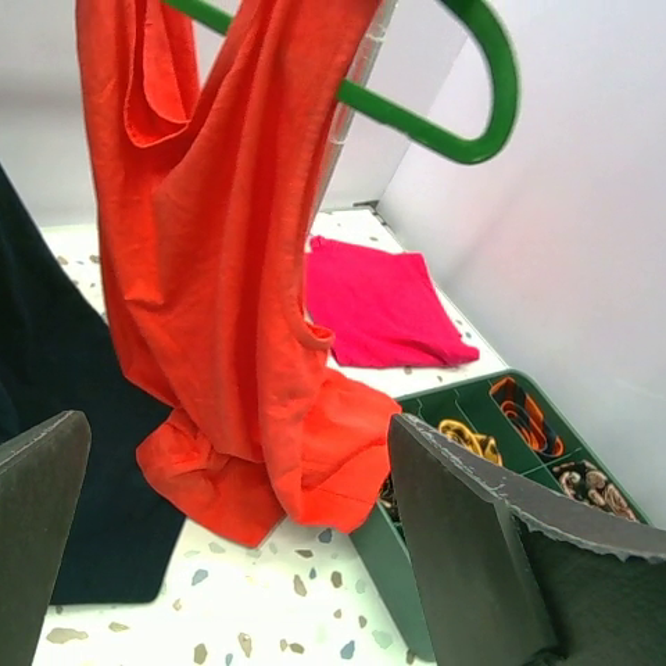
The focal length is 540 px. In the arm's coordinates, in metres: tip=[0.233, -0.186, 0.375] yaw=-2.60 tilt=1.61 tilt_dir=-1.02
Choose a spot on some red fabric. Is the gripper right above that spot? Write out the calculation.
Red fabric: pixel (207, 176)
Going straight down, the gripper lands: below the image
Error right in the image ≈ -0.011 m
Error up in the image ≈ 0.220 m
Image right, in the arm's axes = (cos(yaw), sin(yaw)) = (cos(-2.60), sin(-2.60)) = (-0.857, -0.516)
Image up, in the arm's axes = (-sin(yaw), cos(yaw)) = (0.516, -0.857)
Move = error right · image right + error up · image up = -0.011 · (-0.857, -0.516) + 0.220 · (0.516, -0.857) = (0.123, -0.183) m
Target = tip + move = (0.233, -0.186) + (0.123, -0.183) = (0.356, -0.369) m
Distance to move = √(0.123² + (-0.183)²) = 0.220 m
Lined up (within 0.02 m)? 0.220 ≥ 0.02, so no
